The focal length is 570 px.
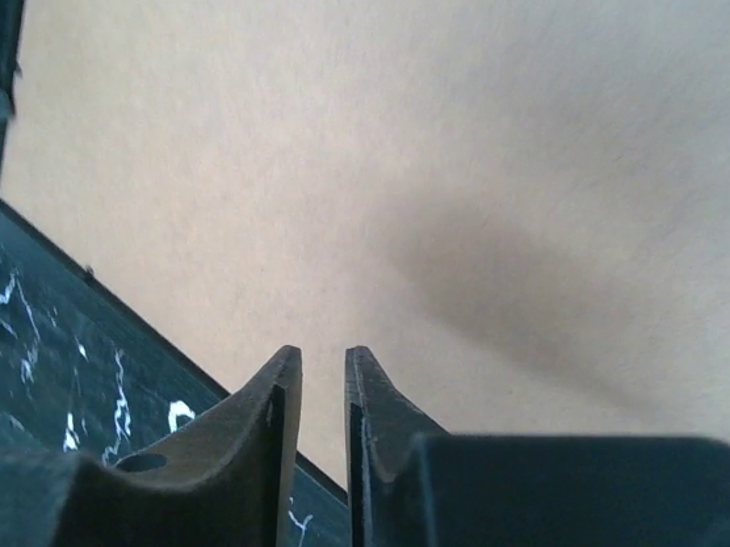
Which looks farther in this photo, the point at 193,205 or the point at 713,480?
the point at 193,205

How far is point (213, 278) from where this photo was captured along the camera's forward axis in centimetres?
25.5

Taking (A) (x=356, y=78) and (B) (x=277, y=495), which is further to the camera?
(A) (x=356, y=78)

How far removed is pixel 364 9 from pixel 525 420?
0.153m

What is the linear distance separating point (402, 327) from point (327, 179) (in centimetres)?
6.3

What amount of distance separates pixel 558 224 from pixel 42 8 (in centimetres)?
24.6

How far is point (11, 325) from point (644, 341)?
0.346 meters

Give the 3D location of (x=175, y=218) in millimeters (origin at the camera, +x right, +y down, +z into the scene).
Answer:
(-86, -25, 255)

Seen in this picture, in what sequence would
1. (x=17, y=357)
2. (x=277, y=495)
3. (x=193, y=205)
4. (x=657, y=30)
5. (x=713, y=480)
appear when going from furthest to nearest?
1. (x=17, y=357)
2. (x=193, y=205)
3. (x=657, y=30)
4. (x=277, y=495)
5. (x=713, y=480)

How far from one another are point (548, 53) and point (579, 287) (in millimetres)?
73

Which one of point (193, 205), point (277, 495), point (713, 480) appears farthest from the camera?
point (193, 205)

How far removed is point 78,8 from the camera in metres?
0.248

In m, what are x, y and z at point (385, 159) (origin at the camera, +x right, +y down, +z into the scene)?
(0.007, -0.040, 0.201)

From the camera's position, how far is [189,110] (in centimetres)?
23.5

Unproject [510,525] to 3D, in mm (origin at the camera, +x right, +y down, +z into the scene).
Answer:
(8, 14, 30)

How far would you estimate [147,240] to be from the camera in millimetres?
268

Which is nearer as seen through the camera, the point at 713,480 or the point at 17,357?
the point at 713,480

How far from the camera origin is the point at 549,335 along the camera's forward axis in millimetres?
195

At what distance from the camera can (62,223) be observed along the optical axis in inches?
11.51

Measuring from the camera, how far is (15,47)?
0.268m

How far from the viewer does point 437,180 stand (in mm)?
195

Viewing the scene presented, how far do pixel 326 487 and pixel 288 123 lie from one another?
16.2 centimetres

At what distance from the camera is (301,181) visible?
21.9cm
